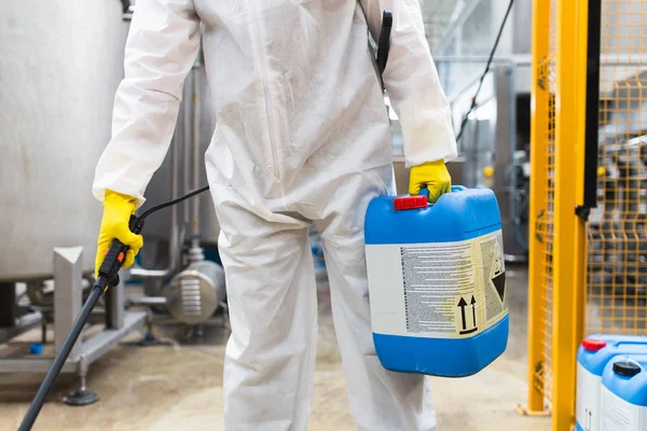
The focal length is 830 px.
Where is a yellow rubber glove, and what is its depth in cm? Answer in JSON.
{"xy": [118, 227], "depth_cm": 177.4}
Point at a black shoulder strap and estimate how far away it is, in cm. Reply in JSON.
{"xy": [384, 40], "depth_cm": 181.4}
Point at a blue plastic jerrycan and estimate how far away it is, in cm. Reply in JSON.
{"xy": [438, 281], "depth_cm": 170.9}
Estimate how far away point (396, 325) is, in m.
1.75
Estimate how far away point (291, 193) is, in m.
1.79
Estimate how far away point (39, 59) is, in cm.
269.9
